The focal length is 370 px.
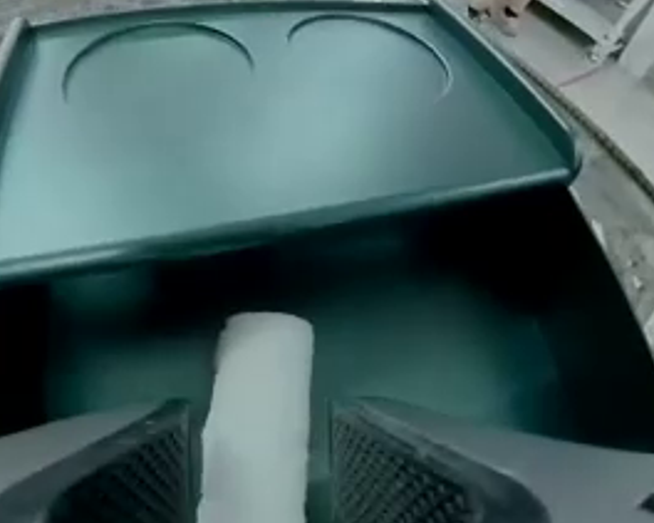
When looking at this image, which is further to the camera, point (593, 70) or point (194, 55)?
point (593, 70)

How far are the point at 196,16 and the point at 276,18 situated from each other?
0.041 metres

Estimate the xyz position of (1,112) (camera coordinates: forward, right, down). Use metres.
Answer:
(0.101, -0.122, -0.054)

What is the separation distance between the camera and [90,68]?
126 millimetres

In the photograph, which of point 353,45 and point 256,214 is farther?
point 353,45

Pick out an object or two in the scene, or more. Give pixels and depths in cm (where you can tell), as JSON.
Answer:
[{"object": "open dark green box", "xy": [523, 328]}, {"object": "raised lid", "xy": [253, 115], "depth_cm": 13.3}]

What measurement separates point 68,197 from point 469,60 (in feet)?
0.659

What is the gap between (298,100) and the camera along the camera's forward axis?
142mm

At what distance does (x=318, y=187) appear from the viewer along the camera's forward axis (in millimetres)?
123

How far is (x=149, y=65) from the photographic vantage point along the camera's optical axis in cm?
13.4

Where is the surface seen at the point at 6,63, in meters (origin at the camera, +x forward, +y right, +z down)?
(0.105, -0.130, -0.080)

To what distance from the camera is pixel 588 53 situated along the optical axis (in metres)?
2.020

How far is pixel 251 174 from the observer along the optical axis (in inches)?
4.71

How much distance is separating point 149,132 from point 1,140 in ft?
0.190

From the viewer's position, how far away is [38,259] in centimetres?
8.9

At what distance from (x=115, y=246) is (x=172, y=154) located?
3.9 cm

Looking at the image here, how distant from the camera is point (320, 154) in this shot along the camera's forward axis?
130mm

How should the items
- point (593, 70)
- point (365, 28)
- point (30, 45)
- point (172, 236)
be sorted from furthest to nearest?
point (593, 70) → point (365, 28) → point (30, 45) → point (172, 236)
